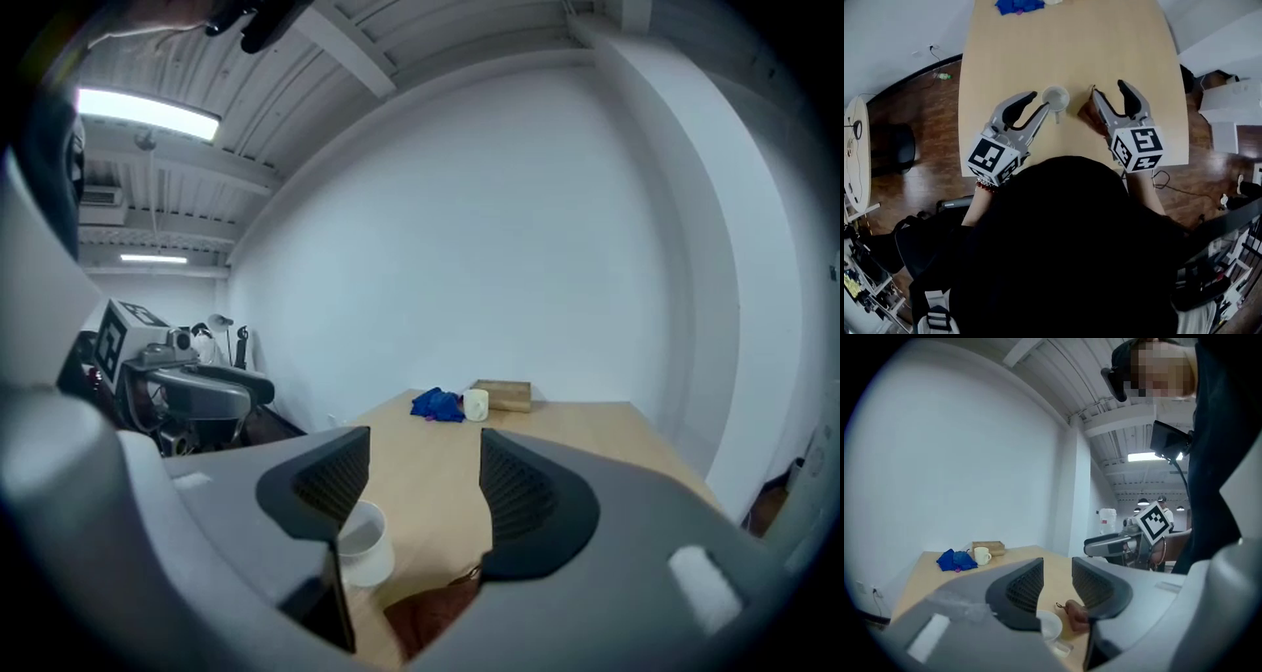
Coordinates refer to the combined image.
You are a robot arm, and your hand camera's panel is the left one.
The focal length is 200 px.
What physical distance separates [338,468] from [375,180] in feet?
4.662

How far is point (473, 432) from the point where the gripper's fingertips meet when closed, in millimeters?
534

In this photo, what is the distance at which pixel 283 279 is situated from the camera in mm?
1698

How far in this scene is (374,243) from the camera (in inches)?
42.11

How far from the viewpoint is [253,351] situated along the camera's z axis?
7.717 feet

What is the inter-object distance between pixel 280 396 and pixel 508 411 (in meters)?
2.450

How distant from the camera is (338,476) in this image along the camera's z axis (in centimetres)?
6.6

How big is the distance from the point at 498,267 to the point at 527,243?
0.479ft

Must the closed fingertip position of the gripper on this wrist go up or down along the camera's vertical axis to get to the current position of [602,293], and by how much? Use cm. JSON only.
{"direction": "up", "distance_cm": 19.1}

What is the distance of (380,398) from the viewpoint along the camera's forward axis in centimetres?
115.2

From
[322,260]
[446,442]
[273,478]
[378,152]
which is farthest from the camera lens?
[322,260]

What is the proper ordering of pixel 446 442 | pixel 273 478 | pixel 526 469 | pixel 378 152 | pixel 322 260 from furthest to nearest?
pixel 322 260
pixel 378 152
pixel 446 442
pixel 526 469
pixel 273 478

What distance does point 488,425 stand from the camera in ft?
1.895

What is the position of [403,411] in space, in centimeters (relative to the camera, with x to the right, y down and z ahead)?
(-7.5, 31.0, 74.3)

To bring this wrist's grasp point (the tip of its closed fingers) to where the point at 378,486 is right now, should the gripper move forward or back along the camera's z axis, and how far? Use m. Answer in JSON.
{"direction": "forward", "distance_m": 0.247}

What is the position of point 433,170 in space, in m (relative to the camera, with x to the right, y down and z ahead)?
(0.056, -0.828, 0.840)

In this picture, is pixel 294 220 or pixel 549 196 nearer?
pixel 549 196

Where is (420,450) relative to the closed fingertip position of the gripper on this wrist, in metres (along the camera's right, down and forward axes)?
(0.001, 0.262, 0.374)

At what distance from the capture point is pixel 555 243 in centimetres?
62.0

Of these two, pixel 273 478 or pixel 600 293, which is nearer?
pixel 273 478

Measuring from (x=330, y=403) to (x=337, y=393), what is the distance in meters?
0.153

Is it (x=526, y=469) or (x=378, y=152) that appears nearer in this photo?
(x=526, y=469)

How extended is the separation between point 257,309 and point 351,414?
2.062m

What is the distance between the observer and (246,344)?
2363mm

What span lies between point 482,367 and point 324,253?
133.1 cm

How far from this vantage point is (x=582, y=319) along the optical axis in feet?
1.950

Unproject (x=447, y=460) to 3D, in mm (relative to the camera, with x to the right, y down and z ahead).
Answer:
(59, 312, 434)
